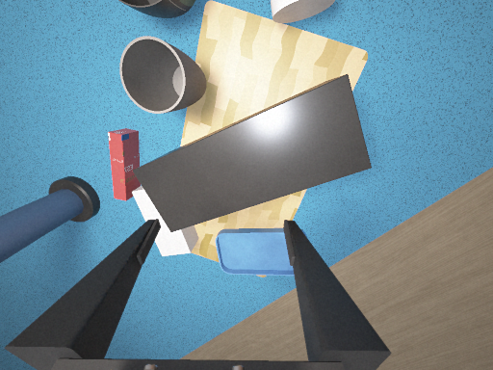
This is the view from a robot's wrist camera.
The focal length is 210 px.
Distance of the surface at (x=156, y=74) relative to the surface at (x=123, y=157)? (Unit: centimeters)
13.3
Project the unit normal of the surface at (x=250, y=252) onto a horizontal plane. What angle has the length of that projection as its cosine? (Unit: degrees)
90
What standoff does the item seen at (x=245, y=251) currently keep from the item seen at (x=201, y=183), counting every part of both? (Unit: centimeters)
7.1
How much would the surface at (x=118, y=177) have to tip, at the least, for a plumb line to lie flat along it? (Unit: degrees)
89
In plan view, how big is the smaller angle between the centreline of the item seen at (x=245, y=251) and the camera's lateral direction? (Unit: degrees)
6
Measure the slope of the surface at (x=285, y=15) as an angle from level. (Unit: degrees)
90
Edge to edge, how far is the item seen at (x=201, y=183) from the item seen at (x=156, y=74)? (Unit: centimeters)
4.0
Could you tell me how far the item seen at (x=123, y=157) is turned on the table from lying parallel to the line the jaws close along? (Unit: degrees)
81
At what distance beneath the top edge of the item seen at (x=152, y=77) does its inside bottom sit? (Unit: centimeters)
9.6
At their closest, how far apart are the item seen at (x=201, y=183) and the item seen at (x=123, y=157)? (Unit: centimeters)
5.6
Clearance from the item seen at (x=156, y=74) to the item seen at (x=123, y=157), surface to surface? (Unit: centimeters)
8.5
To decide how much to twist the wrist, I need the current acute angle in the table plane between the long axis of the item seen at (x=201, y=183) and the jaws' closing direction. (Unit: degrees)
24
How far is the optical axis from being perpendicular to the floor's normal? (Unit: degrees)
66
